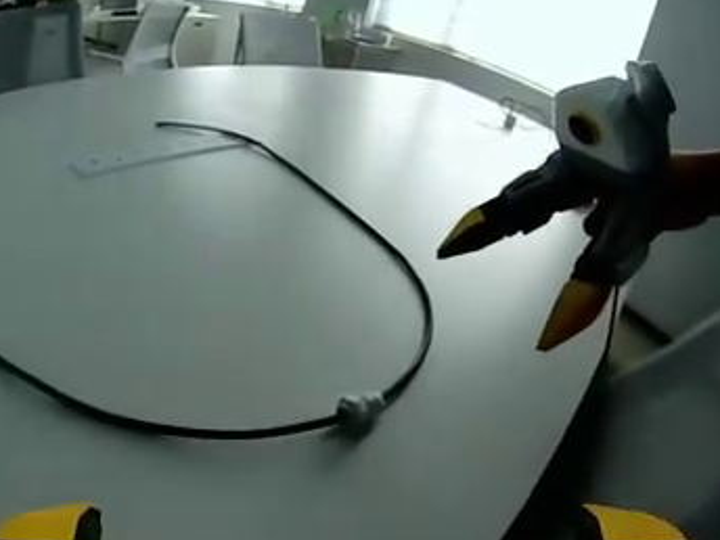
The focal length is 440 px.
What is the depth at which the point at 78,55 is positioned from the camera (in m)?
0.870

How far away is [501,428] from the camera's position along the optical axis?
0.313 metres

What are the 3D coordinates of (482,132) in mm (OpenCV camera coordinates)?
(361, -408, 1228)

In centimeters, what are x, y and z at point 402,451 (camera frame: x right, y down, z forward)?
(3.0, 11.9, 27.5)

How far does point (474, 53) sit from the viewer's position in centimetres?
250.0

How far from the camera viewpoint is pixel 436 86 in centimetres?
185.2

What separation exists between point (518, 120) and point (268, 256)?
5.374ft

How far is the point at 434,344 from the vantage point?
0.377 metres

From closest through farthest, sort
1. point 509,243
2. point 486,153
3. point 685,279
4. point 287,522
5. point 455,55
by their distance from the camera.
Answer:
1. point 287,522
2. point 509,243
3. point 486,153
4. point 685,279
5. point 455,55

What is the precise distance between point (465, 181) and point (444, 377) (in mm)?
510

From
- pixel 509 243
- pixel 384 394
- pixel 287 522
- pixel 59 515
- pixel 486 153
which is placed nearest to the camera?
pixel 59 515

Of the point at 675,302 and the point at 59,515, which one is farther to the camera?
the point at 675,302

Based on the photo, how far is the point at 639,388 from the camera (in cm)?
34.8

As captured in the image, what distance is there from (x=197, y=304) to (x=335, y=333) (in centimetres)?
11.5

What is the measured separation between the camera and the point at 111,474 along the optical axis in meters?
0.203

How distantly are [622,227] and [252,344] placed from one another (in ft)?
0.908

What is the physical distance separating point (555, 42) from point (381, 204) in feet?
7.500

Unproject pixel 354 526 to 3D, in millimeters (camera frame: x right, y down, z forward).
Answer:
(-2, 146, 222)

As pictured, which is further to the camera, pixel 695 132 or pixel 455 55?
pixel 455 55

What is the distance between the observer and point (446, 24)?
2.538 metres

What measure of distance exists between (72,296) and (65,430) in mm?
132

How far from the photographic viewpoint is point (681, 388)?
304 mm

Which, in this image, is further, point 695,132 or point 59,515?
point 695,132
